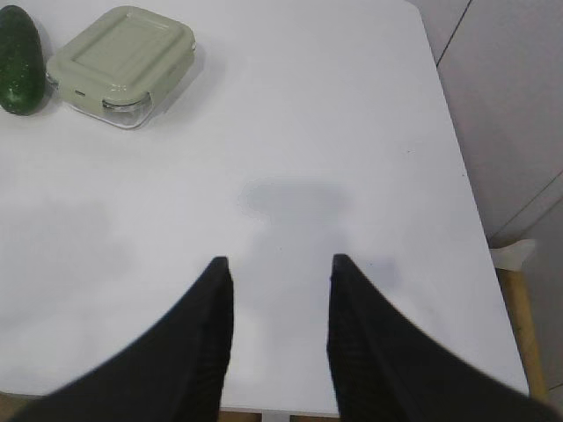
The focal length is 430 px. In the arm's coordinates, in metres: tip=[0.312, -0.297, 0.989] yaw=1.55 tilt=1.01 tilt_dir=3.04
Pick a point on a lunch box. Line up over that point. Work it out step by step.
Lunch box: at (121, 63)
Spot straight below the gripper: (231, 401)
Gap right in the picture ≈ -0.118 m
Gap up in the picture ≈ 0.281 m
Picture right, in the arm's axes = (cos(yaw), sin(yaw)) = (cos(1.55), sin(1.55)) = (0.021, 1.000)
Picture up, in the arm's axes = (-sin(yaw), cos(yaw)) = (-1.000, 0.021)
Move = gap right × picture right + gap up × picture up = -0.118 × (0.021, 1.000) + 0.281 × (-1.000, 0.021) = (-0.283, -0.112) m
Target = tip + move = (0.312, -0.297) + (-0.283, -0.112) = (0.029, -0.409) m
Distance to move = √((-0.283)² + (-0.112)²) = 0.304 m
Lined up already (within 0.02 m)? 0.304 ≥ 0.02, so no
